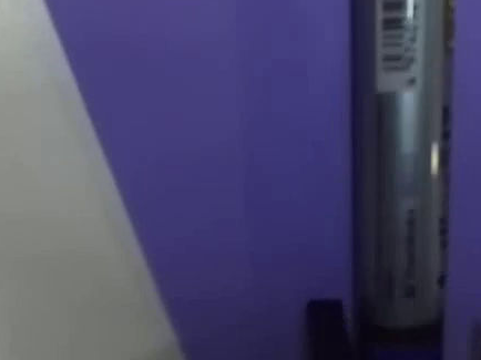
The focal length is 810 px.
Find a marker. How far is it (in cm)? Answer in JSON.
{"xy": [411, 211], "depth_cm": 16.4}
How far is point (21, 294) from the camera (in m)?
0.156
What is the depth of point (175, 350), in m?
0.166
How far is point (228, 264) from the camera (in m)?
0.166
